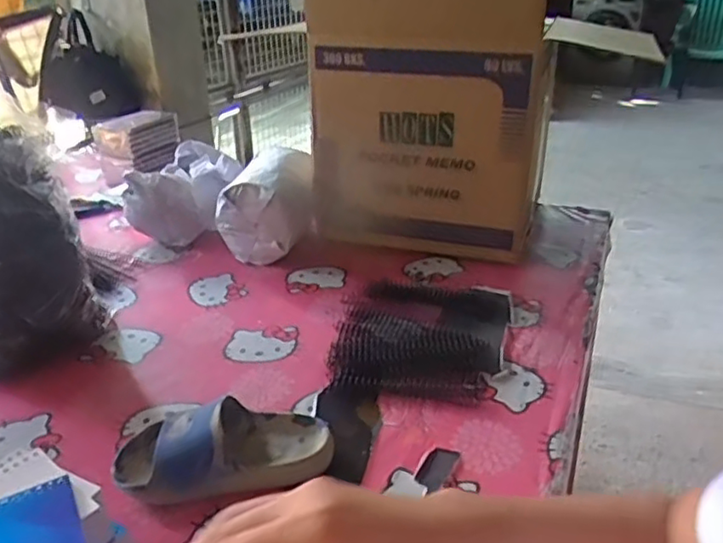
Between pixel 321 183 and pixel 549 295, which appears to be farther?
pixel 321 183

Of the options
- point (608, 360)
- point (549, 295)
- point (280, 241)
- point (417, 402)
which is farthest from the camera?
point (608, 360)

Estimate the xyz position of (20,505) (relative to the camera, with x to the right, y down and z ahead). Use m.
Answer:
(-0.199, 0.137, 0.370)

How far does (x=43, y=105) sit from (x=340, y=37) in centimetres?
176.2

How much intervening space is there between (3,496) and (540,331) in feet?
1.773

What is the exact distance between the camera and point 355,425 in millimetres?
594

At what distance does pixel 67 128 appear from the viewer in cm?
228.9

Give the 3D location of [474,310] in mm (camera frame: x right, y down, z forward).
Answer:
(134, 46, 754)

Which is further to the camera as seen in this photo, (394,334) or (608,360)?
(608,360)

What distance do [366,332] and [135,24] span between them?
1.940 metres

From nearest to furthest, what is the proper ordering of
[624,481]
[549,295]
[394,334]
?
[394,334] < [549,295] < [624,481]

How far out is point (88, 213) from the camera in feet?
3.656

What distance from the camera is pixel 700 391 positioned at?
1942mm

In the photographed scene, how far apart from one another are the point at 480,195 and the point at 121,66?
1774mm

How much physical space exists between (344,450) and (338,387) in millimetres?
82

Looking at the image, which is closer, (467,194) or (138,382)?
(138,382)

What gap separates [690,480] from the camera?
163.1 cm

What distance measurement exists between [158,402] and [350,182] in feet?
1.406

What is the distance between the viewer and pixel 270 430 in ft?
1.865

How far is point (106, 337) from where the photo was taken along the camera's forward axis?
0.744m

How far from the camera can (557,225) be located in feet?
3.232

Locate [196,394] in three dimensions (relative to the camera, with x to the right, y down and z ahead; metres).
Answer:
(-0.167, 0.125, 0.645)

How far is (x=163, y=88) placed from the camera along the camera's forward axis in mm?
2265
